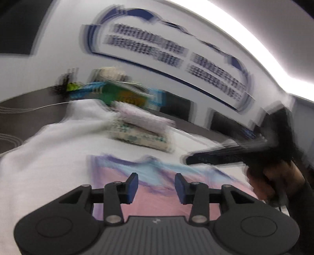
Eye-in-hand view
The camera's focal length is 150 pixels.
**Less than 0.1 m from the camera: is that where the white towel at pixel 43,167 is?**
no

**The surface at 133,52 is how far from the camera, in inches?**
approximately 87.8 in

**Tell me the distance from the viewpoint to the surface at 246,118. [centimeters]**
approximately 319.7 cm

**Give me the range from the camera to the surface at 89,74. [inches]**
approximately 87.1 in

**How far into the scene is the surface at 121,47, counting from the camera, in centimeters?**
approximately 214.4 cm

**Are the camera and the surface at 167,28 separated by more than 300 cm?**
no

